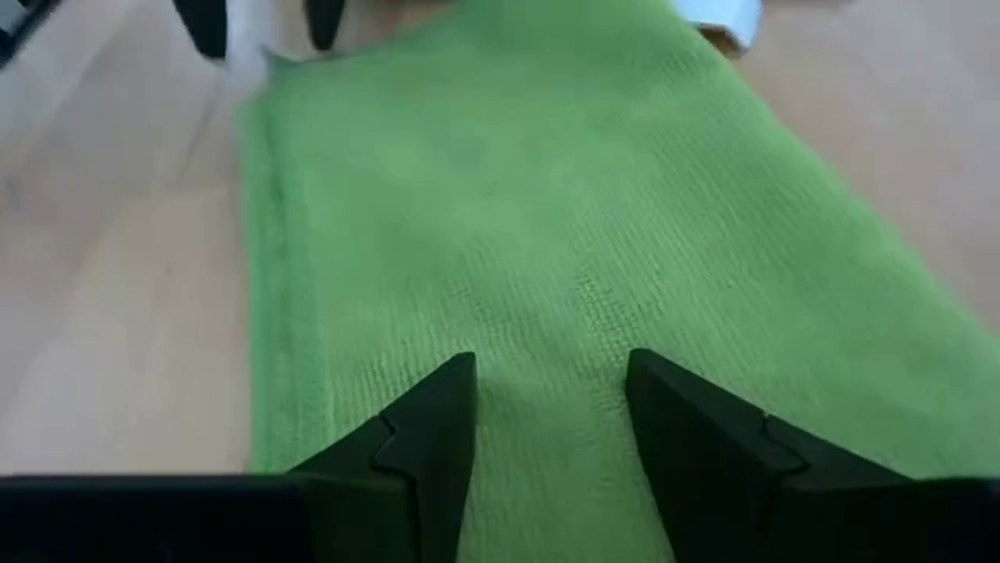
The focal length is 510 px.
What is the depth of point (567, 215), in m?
0.136
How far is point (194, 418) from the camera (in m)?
0.121
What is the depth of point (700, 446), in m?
0.074
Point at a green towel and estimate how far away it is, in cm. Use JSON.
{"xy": [539, 200], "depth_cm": 14.0}
